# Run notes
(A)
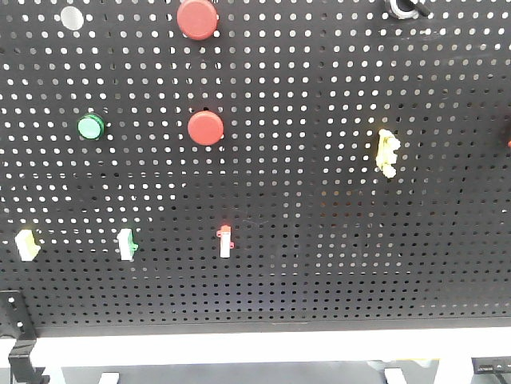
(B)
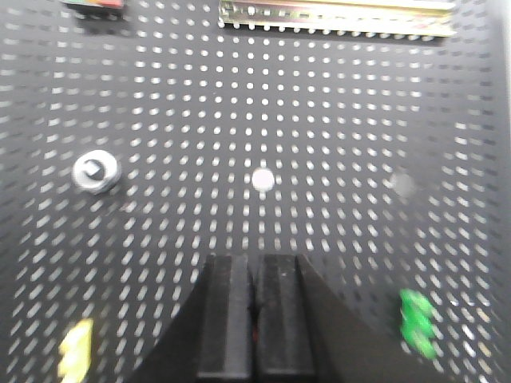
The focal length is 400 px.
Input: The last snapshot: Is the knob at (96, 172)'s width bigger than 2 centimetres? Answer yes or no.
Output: Yes
